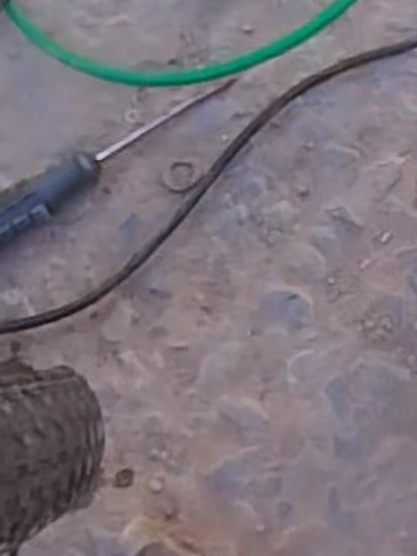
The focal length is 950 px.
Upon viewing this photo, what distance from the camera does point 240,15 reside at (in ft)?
1.895

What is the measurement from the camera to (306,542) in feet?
1.676

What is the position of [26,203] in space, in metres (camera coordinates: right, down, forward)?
(-0.102, -0.043, 0.543)

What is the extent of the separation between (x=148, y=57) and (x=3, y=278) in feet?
0.516

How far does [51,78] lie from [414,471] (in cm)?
31.1

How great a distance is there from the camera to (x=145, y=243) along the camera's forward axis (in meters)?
0.558

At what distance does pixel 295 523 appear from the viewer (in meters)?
0.514

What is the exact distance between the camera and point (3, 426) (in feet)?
0.782

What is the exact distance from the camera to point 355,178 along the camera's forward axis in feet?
1.795

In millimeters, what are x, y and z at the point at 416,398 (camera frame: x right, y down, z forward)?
(113, 65, 520)

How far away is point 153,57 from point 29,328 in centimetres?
17.8

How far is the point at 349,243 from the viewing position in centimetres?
54.2

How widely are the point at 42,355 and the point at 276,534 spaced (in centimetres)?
16.2

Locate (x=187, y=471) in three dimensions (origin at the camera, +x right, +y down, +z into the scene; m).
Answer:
(-0.010, 0.102, 0.528)

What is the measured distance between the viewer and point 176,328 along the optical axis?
0.545 metres

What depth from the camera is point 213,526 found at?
52.0 cm

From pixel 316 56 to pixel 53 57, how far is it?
0.526 ft

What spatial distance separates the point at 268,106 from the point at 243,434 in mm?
190
